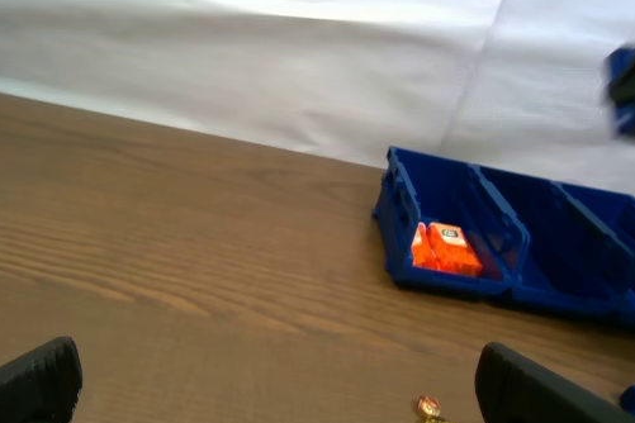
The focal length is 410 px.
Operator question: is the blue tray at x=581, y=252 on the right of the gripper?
Yes
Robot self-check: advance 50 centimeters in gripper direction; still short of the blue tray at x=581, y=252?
No
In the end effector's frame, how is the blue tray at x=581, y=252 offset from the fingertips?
Right 29.3 centimeters, down 14.2 centimeters and forward 29.6 centimeters
